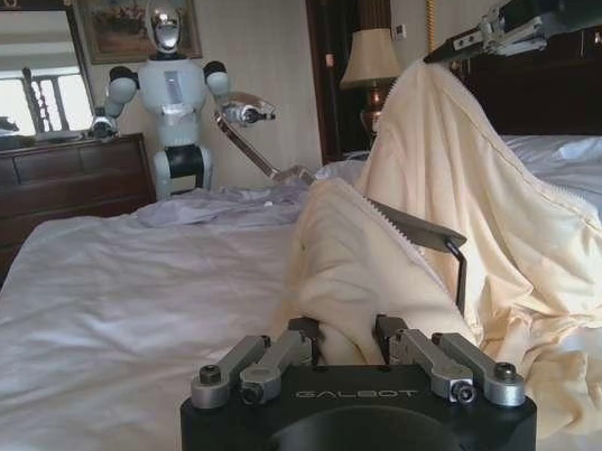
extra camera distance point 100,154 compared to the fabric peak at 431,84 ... 2.49 meters
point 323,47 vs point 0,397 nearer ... point 0,397
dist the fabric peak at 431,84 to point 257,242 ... 0.71 meters
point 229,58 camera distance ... 3.61 meters
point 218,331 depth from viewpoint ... 0.67 meters
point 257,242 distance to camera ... 1.09 meters
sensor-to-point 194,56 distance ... 3.51 meters
